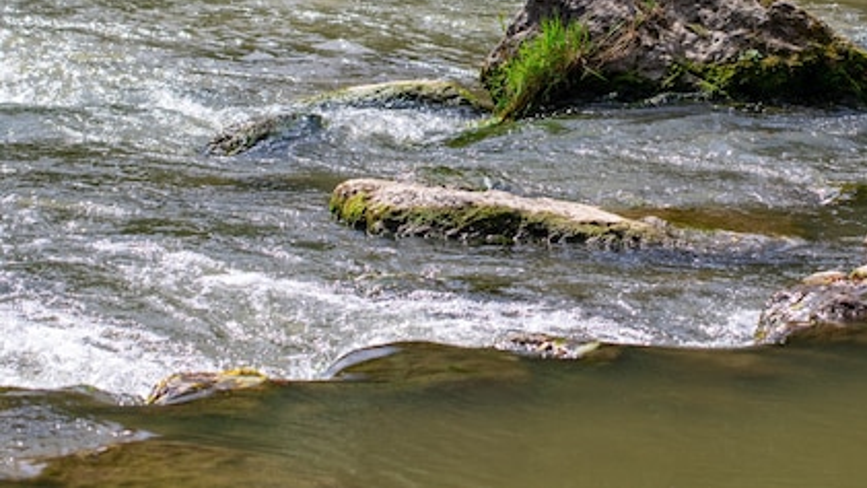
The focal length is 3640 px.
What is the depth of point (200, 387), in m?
8.691
